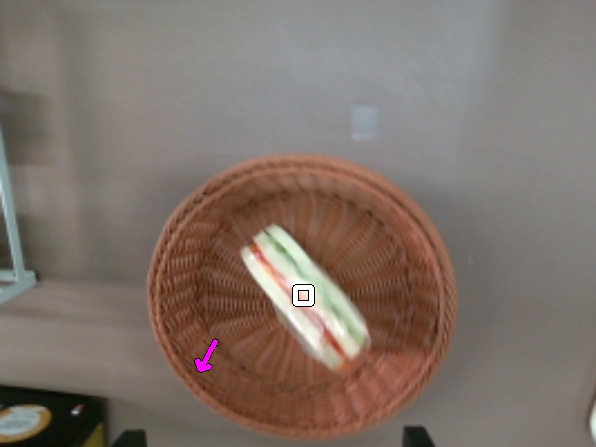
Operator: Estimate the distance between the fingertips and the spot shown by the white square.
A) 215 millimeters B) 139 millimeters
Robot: A) 215 millimeters
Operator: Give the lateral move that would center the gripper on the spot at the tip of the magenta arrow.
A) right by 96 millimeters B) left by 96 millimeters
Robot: B) left by 96 millimeters
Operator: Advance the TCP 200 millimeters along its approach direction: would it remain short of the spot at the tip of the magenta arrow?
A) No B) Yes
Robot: B) Yes
